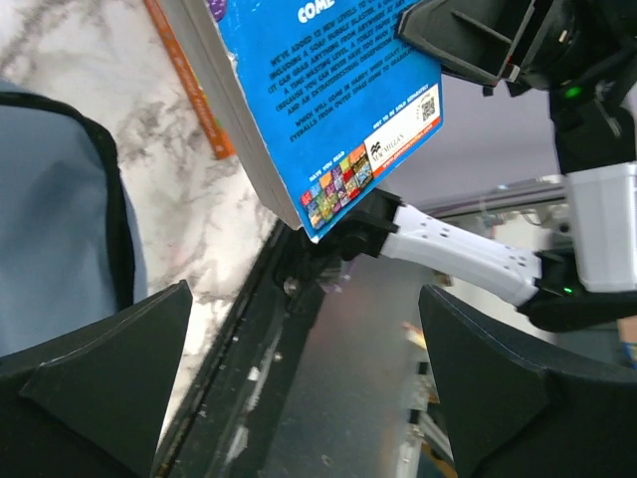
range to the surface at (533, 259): 0.488 m
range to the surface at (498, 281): 0.482 m
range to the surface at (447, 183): 0.829 m
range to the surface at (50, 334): 0.241 m
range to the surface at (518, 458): 0.076 m
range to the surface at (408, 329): 0.865 m
